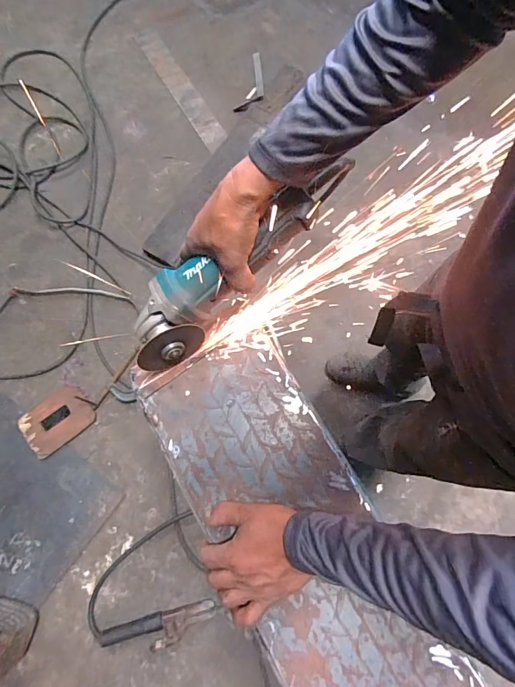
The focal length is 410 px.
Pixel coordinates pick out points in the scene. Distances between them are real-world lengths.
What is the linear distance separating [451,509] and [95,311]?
4.353ft

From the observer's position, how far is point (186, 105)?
1.701 metres

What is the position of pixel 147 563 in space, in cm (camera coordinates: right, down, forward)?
(-32.4, 64.7, 120.7)

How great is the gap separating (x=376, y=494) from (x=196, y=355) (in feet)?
3.111

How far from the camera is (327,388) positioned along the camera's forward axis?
1.351 metres

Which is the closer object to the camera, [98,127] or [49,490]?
[49,490]

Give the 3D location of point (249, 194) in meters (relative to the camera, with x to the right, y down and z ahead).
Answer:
(-0.008, -0.148, 0.410)

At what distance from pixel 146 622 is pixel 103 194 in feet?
4.719

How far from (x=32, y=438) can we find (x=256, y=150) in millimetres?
1246

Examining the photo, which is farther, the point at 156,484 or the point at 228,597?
the point at 156,484

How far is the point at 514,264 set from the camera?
0.251 meters

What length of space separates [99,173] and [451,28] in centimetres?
155.2

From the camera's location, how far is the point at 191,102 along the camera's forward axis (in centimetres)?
171.1

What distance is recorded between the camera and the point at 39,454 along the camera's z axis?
128.2 cm

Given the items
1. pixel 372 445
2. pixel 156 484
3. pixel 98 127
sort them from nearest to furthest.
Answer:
pixel 372 445 → pixel 156 484 → pixel 98 127

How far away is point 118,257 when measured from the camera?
1.480m

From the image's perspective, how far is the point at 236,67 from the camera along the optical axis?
69.70 inches

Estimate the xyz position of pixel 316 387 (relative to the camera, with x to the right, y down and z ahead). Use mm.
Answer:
(195, 146, 1354)

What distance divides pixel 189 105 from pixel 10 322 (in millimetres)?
1115

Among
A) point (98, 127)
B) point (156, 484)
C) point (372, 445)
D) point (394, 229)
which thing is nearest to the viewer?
point (394, 229)

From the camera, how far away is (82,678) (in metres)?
1.116

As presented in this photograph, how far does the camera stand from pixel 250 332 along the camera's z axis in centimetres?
56.8

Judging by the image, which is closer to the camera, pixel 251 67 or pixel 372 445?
pixel 372 445
